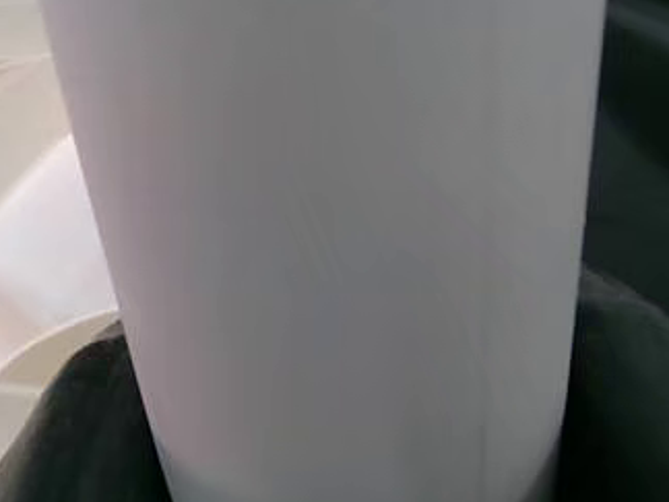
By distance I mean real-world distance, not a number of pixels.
Going straight from the spot at pixel (104, 463) to the spot at pixel (490, 56) covers 3.9 cm.
The camera sees the spot at pixel (126, 296) at a depth of 6.1 cm.
The distance from the camera to the spot at pixel (490, 56) is 5.4 cm.
The spot at pixel (104, 463) sits 6.1 cm from the camera.
